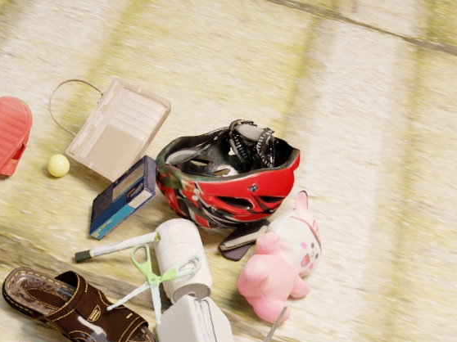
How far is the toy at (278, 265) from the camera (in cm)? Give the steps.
Opposite edges: (304, 190), (266, 321)
Actual size parallel to the image plane ≈ 22.5 cm
Apparent size = √((304 - 266)² + (321 - 190)²) = 136 px
Focal length ≈ 750 px
Distance = focal length × actual size / apparent size = 750 × 22.5 / 136 = 124.1 cm
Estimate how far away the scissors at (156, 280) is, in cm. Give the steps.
Opposite edges: (186, 257), (157, 325)
Actual size parallel to the image plane ≈ 11.2 cm
Apparent size = √((186 - 157)² + (325 - 257)²) = 74 px
Distance = focal length × actual size / apparent size = 750 × 11.2 / 74 = 113.5 cm
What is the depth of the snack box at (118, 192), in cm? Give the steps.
Opposite edges: (89, 226), (156, 169)
Actual size parallel to the image plane ≈ 14.7 cm
Apparent size = √((156 - 89)² + (226 - 169)²) = 88 px
Distance = focal length × actual size / apparent size = 750 × 14.7 / 88 = 125.3 cm
